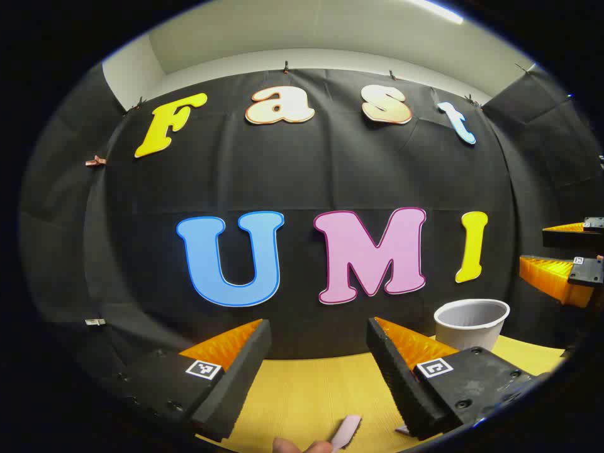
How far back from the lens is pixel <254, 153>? Depth: 0.549 m.
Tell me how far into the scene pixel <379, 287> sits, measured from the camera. Close to 0.565 m.
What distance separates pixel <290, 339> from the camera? 0.569 m from the camera.
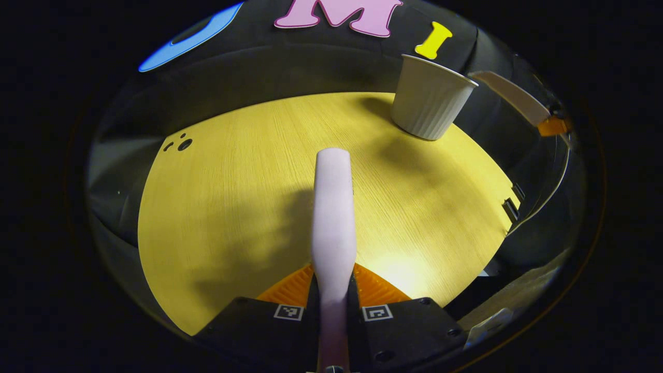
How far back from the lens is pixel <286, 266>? Depth: 0.194 m.
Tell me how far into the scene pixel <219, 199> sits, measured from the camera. Close to 0.240 m.
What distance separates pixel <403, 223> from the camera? 0.241 m from the camera.
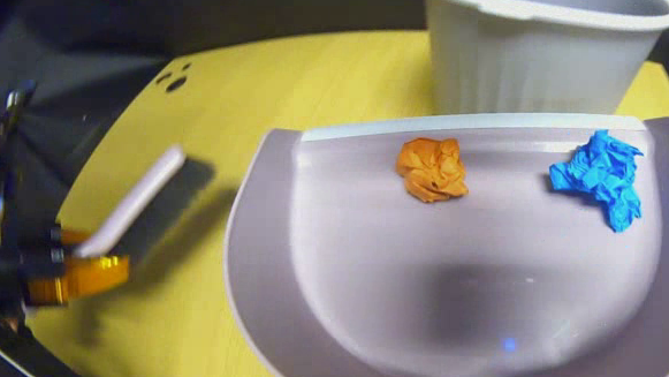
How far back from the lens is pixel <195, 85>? Depth: 0.728 m.
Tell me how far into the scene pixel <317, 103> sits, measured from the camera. Close to 0.568 m.
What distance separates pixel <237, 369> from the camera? 0.369 m from the camera.
